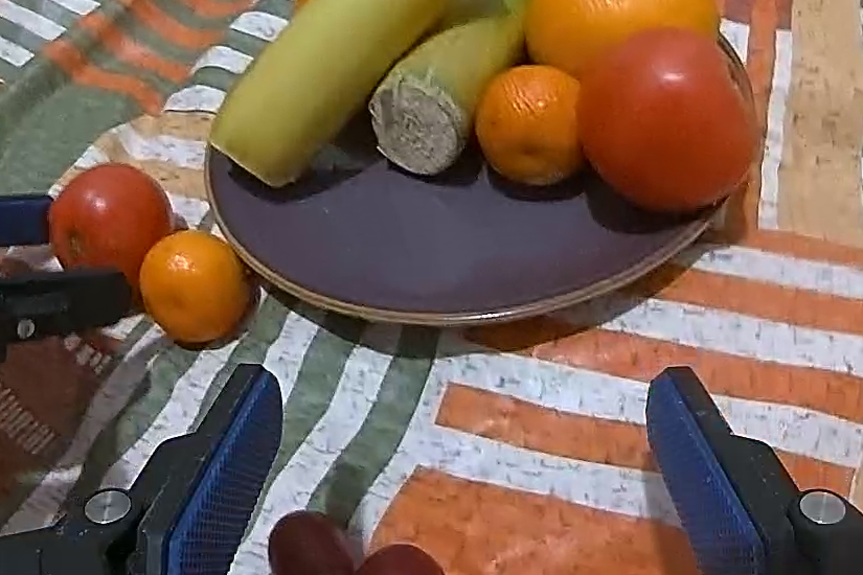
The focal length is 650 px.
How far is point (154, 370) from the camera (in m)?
0.180
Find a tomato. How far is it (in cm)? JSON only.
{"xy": [667, 128], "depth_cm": 15.3}
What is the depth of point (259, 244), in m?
0.191
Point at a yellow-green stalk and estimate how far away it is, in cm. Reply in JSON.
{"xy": [319, 71], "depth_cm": 19.6}
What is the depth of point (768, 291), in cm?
16.7
